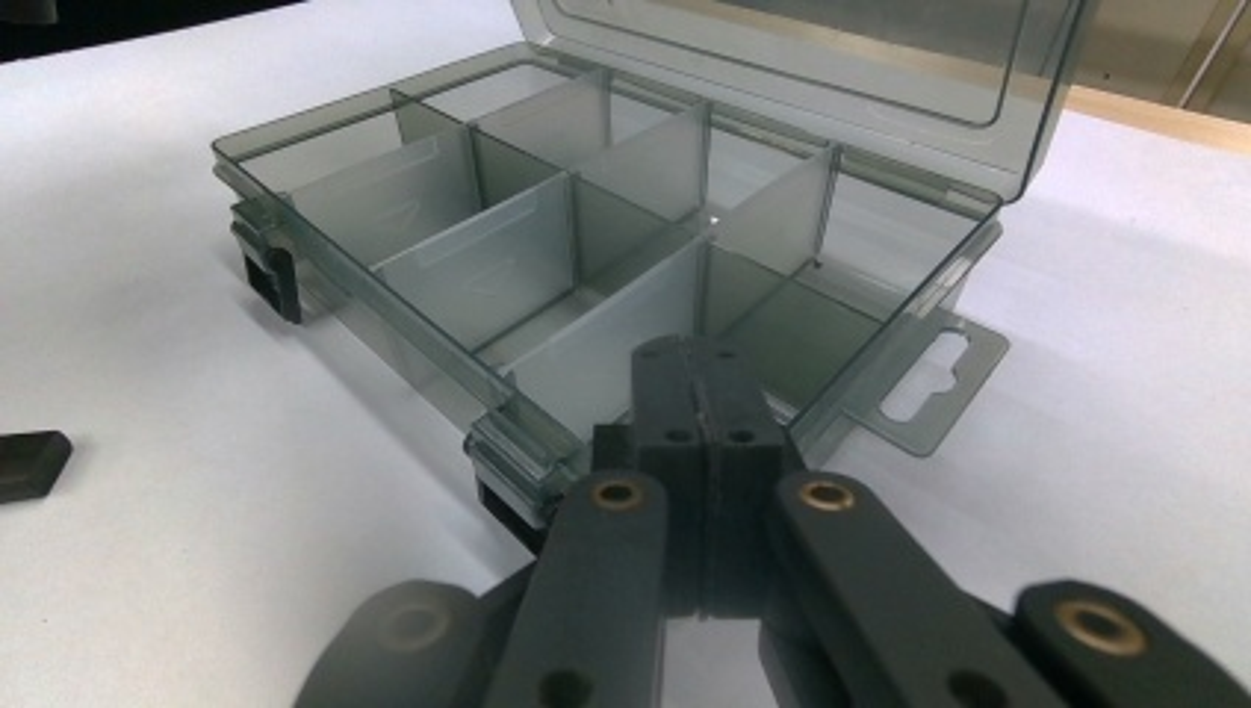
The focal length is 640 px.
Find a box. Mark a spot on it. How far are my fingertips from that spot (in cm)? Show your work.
Where the fingertips would meet: at (675, 390), depth ≈ 11.2 cm
Box: at (727, 169), depth ≈ 22.1 cm
Forward = object depth - fingertip depth = 22.1 - 11.2 = 10.9 cm
Right of the fingertips ≈ 2.7 cm
Down from the fingertips ≈ -7.0 cm
Distance = sqrt(forward^2 + right^2 + down^2) = sqrt(10.9^2 + 2.7^2 + (-7.0)^2) = 13.2 cm
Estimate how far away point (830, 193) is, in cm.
19.6
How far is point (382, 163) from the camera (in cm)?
19.2
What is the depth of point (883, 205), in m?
0.19
